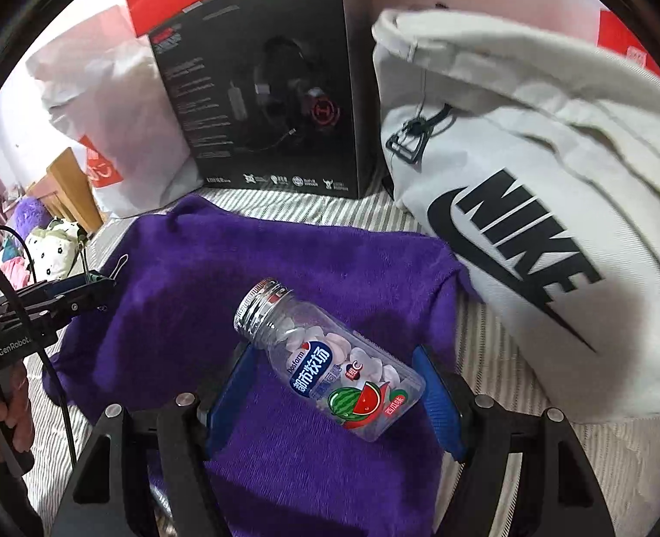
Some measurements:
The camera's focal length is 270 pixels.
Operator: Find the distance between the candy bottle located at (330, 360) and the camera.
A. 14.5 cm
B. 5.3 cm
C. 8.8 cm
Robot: C.
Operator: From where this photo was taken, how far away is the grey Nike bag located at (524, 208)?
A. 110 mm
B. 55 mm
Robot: A.
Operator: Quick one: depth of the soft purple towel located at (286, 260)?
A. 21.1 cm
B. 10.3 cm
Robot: A.
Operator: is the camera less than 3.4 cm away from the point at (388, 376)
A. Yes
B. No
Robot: B.
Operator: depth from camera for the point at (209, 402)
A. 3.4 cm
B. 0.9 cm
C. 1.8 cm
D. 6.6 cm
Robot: D.
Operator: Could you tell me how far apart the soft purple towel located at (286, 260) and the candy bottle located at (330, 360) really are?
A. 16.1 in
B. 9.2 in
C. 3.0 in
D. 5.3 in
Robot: D.
